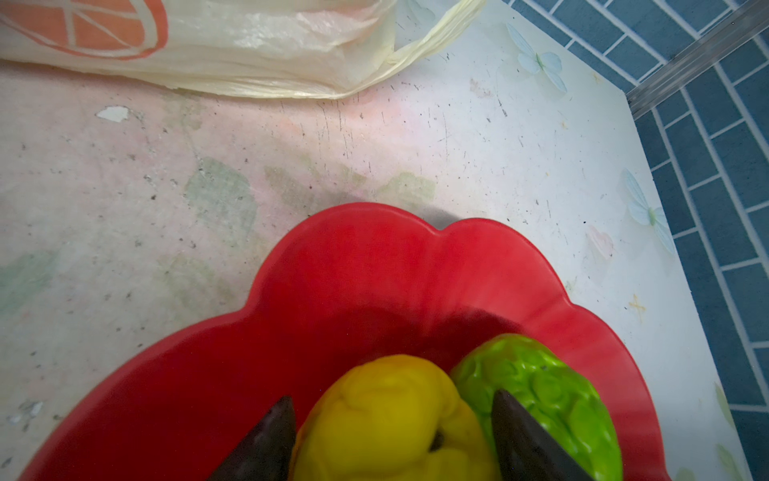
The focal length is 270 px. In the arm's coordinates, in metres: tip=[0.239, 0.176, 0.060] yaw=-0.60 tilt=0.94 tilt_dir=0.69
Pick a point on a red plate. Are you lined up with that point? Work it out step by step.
Red plate: at (369, 284)
Going straight down, the gripper lands at: (353, 395)
Offset right in the picture ≈ -0.003 m
Offset up in the picture ≈ 0.047 m
Picture right, in the arm's axes = (cos(yaw), sin(yaw)) = (cos(-0.60), sin(-0.60)) = (0.825, -0.565)
Picture up, in the arm's axes = (-sin(yaw), cos(yaw)) = (0.565, 0.825)
Move = offset right × picture right + offset up × picture up = -0.003 × (0.825, -0.565) + 0.047 × (0.565, 0.825) = (0.024, 0.040) m
Goal = tip + move = (0.239, 0.176) + (0.024, 0.040) = (0.263, 0.216) m
Length of the move = √(0.024² + 0.040²) = 0.047 m
Lined up (within 0.02 m)? 0.047 ≥ 0.02, so no
